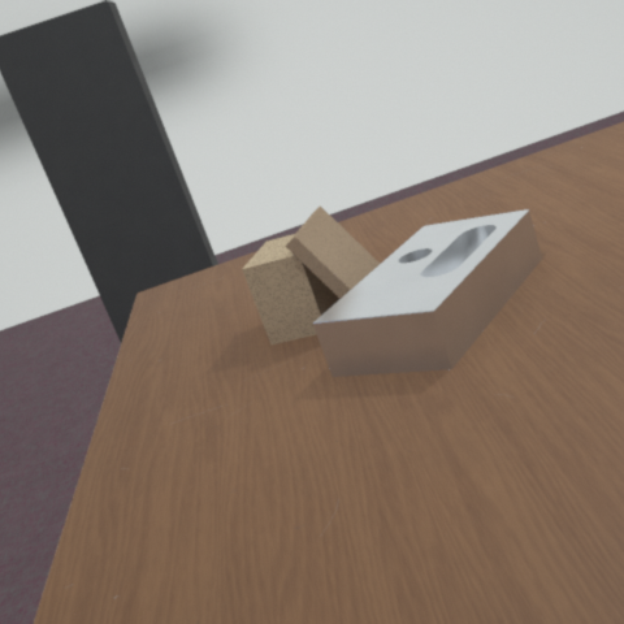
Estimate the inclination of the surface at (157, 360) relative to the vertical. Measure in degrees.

approx. 90°

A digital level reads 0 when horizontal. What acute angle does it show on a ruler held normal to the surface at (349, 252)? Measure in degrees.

approx. 29°

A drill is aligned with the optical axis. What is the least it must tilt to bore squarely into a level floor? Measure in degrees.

approx. 72°

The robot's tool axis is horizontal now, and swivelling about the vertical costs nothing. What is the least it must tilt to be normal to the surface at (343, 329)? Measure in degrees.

approx. 0°

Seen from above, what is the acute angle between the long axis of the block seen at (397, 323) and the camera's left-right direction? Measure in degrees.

approx. 57°

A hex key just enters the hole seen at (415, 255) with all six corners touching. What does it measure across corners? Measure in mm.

approx. 25 millimeters

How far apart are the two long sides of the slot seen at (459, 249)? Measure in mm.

approx. 28 millimeters

